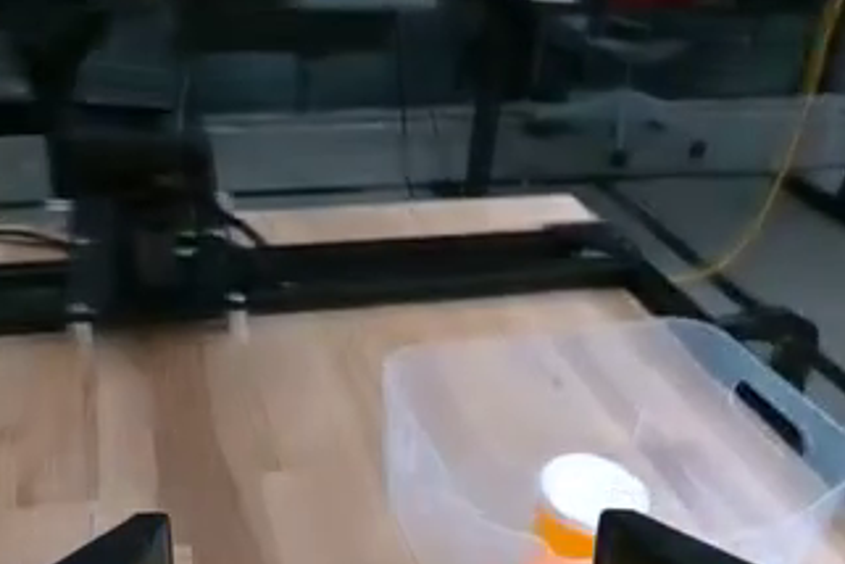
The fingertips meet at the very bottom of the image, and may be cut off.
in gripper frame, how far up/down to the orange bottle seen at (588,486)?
down: 10.8 cm
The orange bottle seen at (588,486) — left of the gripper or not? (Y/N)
N
